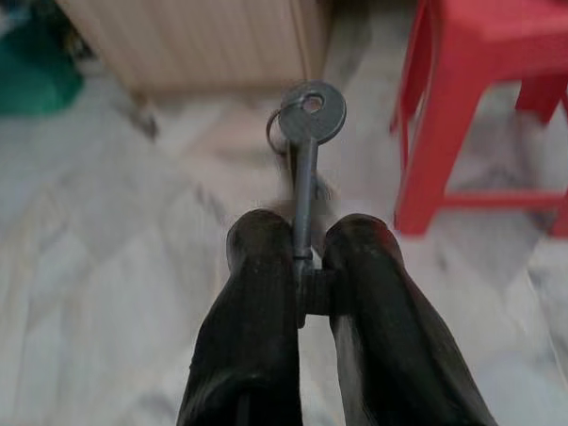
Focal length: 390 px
From where the picture was taken, pixel <193, 20> is about 35.7 inches away.
The distance from pixel <357, 185> to pixel <149, 50> is 25.8 inches.
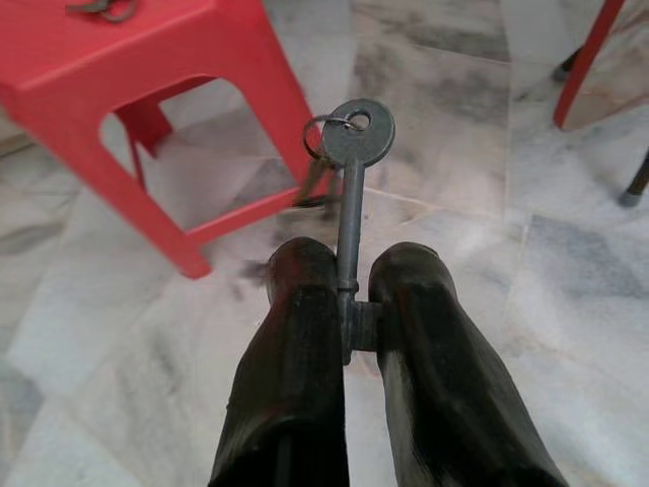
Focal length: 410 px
From where the picture was taken, pixel <384, 42> is about 35.2 inches away.
The distance from pixel <143, 280> to pixel <42, 285> is 9.2 inches.
